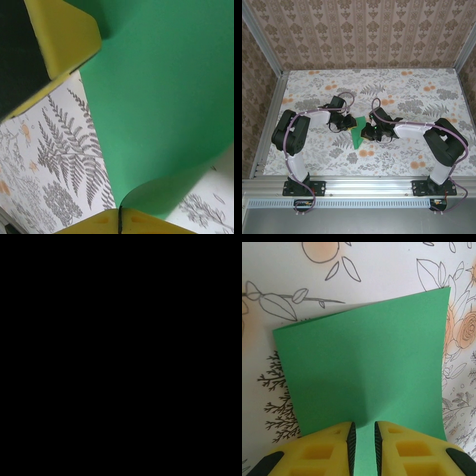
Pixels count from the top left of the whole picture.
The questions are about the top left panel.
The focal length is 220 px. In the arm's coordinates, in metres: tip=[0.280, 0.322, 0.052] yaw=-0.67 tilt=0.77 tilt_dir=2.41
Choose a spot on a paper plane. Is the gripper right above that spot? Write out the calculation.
Paper plane: pixel (171, 84)
Spot straight below the gripper: (166, 181)
Gap right in the image ~ -0.001 m
Gap up in the image ~ 0.051 m
Image right, in the arm's axes = (cos(yaw), sin(yaw)) = (cos(-0.67), sin(-0.67)) = (0.784, -0.621)
Image up, in the arm's axes = (-sin(yaw), cos(yaw)) = (0.621, 0.784)
Move = gap right * image right + gap up * image up = -0.001 * (0.784, -0.621) + 0.051 * (0.621, 0.784) = (0.031, 0.041) m
Target = tip + move = (0.280, 0.322) + (0.031, 0.041) = (0.311, 0.363) m
Length of the move = sqrt(0.031**2 + 0.041**2) = 0.051 m
Lined up (within 0.02 m)? 0.051 >= 0.02, so no
